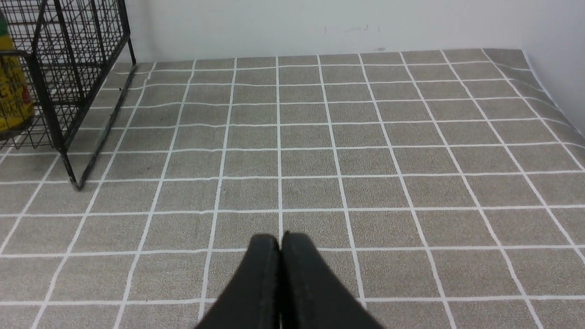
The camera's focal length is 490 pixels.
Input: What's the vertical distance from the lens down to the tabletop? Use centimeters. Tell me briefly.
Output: The camera is 25.1 cm above the tabletop.
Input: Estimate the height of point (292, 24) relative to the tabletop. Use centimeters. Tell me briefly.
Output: Relative to the tabletop, the height of point (292, 24) is 3.9 cm.
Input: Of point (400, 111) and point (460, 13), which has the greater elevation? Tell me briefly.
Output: Of point (400, 111) and point (460, 13), point (460, 13) is higher.
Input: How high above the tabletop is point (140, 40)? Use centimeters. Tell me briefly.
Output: Relative to the tabletop, the height of point (140, 40) is 2.4 cm.
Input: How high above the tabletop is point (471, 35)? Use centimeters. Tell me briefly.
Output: Relative to the tabletop, the height of point (471, 35) is 1.8 cm.
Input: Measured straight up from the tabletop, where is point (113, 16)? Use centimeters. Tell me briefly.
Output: Measured up from the tabletop, point (113, 16) is at 6.4 cm.
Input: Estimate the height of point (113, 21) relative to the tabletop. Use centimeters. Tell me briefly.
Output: Relative to the tabletop, the height of point (113, 21) is 5.9 cm.
